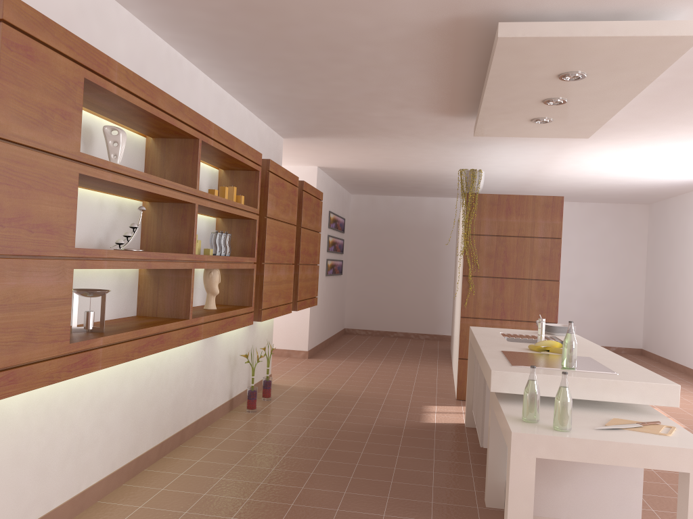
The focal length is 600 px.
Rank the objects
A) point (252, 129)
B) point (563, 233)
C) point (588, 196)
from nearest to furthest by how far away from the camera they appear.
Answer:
point (252, 129) < point (588, 196) < point (563, 233)

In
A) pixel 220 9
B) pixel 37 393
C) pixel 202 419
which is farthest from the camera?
pixel 202 419

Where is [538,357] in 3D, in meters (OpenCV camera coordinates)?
(1.04, 0.53, 3.26)

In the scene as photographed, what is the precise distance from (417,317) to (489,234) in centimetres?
494

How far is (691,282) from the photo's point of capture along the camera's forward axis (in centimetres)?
813

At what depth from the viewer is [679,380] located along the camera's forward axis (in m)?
7.56

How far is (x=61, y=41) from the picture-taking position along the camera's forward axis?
199cm

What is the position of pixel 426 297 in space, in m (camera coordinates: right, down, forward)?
(1.40, 0.66, 10.51)

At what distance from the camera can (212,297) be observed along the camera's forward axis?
12.4 feet

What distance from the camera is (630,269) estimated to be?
32.8 feet

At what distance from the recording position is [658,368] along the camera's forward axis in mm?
8497

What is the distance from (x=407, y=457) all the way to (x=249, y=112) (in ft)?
9.88

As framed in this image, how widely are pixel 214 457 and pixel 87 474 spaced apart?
963mm

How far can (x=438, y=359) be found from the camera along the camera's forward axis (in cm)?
825

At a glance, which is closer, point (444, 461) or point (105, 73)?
point (105, 73)

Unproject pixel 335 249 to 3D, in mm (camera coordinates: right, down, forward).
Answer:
(-174, -163, 9349)

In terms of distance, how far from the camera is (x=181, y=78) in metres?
3.73

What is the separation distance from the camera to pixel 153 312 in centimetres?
316

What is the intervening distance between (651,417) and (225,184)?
296 cm

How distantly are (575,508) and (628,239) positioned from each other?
27.2 feet

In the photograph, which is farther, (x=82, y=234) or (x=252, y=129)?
(x=252, y=129)

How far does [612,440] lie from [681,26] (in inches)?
72.7

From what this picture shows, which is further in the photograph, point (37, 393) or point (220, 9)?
point (220, 9)
